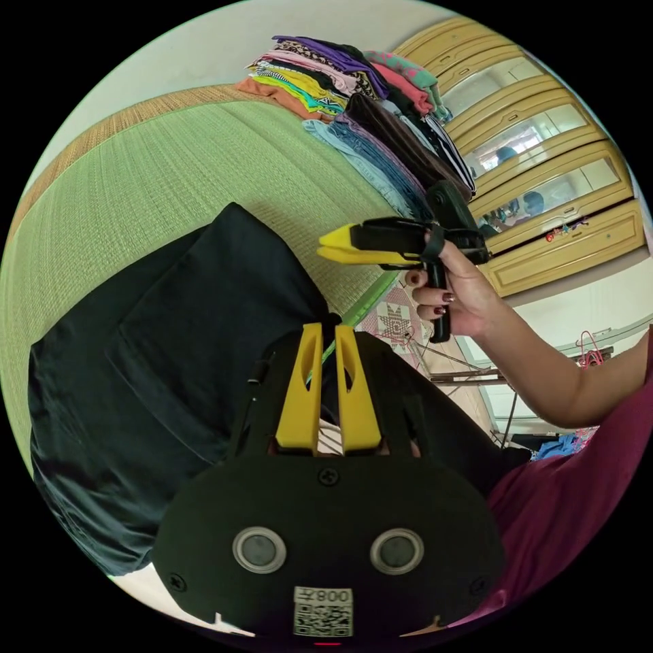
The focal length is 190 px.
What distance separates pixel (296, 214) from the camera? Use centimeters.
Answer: approximately 43.8 cm
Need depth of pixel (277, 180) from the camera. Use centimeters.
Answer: approximately 42.5 cm
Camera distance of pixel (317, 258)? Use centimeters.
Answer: approximately 44.6 cm
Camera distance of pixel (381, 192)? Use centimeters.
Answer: approximately 61.8 cm
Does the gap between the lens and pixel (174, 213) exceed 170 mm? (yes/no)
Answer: yes
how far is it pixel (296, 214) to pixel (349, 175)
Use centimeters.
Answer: approximately 36.6 cm
